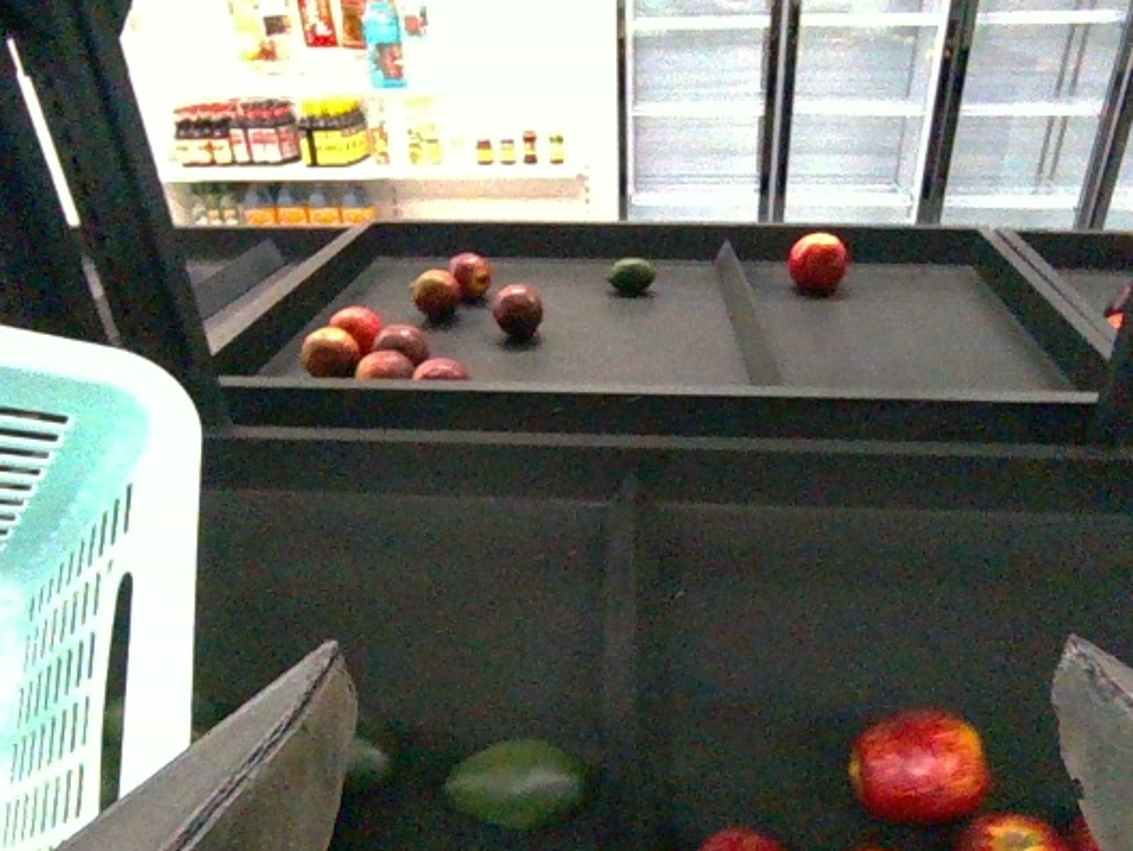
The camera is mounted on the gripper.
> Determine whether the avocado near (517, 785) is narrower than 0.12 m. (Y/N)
Y
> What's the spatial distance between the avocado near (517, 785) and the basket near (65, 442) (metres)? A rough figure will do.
0.34 m
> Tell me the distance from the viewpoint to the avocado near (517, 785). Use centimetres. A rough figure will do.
57 cm
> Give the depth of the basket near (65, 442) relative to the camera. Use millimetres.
382 mm
